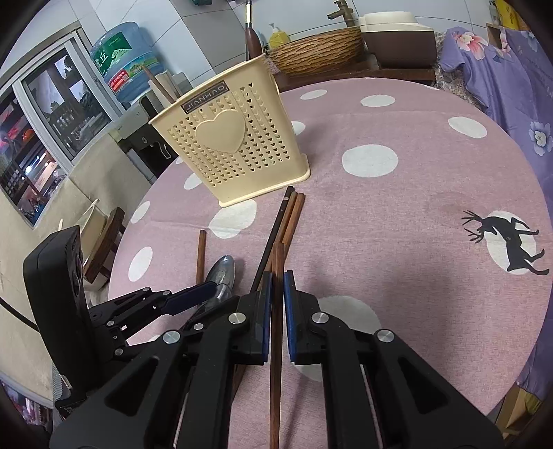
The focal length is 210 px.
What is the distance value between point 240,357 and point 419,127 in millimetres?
334

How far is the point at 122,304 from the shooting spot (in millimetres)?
137

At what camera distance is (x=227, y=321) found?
0.076 meters

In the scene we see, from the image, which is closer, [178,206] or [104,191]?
[178,206]

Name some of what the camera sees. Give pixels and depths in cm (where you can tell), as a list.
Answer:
- water bottle (121, 58)
- brown chopstick (276, 345): 11.8 cm

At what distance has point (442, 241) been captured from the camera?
138 millimetres

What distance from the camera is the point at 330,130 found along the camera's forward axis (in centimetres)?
30.9

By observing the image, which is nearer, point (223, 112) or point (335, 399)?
point (335, 399)

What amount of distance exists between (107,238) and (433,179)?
0.690m

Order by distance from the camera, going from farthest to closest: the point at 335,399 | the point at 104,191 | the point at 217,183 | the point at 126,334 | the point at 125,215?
the point at 125,215 → the point at 104,191 → the point at 217,183 → the point at 126,334 → the point at 335,399

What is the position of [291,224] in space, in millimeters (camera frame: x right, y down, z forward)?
(15, 2, 212)

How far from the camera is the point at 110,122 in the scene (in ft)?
2.445

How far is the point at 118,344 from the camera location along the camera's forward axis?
0.093 m

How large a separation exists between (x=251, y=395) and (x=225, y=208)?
22.7 cm

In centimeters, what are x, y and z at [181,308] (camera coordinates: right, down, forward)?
(-8.4, 7.5, 16.3)

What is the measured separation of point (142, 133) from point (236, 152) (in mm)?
798

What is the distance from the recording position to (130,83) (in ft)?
1.885

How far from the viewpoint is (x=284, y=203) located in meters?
0.236
